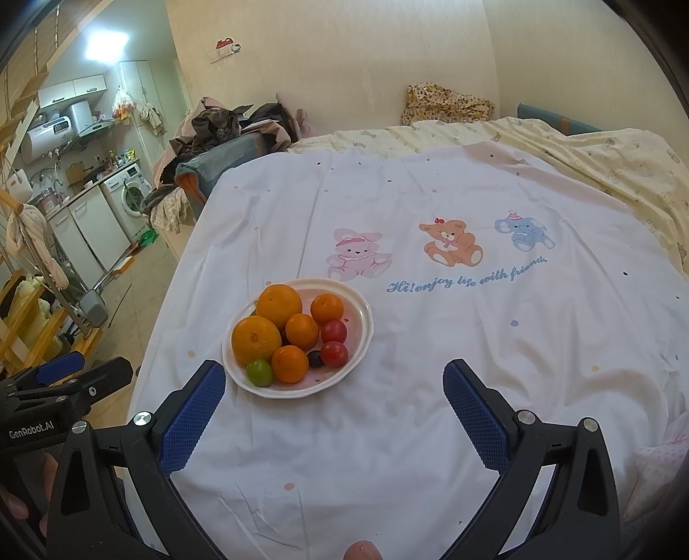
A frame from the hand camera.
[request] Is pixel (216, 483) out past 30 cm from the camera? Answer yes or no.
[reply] no
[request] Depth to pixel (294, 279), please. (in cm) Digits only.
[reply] 42.8
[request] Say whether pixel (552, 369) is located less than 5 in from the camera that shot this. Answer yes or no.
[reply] no
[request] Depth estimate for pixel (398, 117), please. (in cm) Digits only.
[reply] 140.6
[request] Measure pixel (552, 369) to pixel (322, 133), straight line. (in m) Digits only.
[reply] 1.631
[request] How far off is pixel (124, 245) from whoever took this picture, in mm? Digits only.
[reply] 2036
